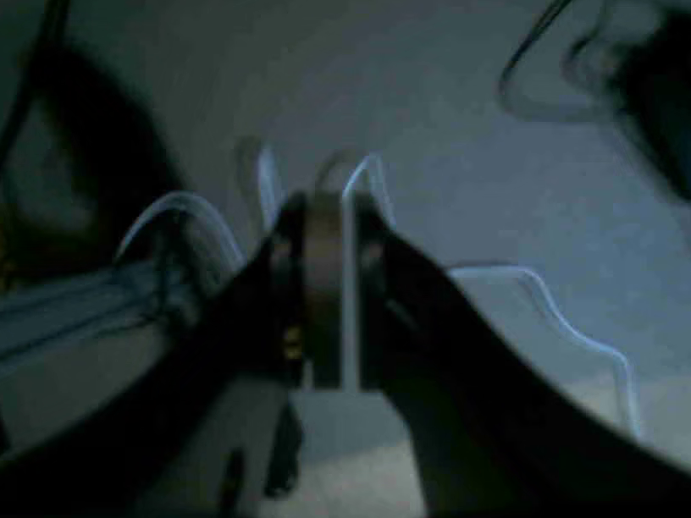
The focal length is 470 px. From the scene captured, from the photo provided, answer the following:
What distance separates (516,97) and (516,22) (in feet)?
0.161

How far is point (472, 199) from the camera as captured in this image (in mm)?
319

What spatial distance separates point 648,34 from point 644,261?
0.151 meters

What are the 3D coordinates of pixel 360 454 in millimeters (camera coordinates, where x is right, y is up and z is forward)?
(11, -141, 332)

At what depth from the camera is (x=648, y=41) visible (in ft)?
1.012

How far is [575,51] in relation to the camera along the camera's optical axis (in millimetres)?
310

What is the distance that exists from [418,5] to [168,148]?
19.6 centimetres

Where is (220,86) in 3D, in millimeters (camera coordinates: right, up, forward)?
(-86, 119, 321)

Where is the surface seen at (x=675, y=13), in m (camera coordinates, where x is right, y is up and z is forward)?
(0.219, 0.163, 0.308)

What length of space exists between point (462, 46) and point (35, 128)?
0.992 ft

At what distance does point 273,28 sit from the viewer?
317 mm

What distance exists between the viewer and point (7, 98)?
1.071ft

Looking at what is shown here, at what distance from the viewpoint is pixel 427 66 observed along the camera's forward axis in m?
0.314

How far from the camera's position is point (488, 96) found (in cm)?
31.4

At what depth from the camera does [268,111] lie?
32.1 centimetres

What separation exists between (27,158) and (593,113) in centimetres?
39.4

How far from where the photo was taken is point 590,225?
31.6cm

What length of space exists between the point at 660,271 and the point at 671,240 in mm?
22
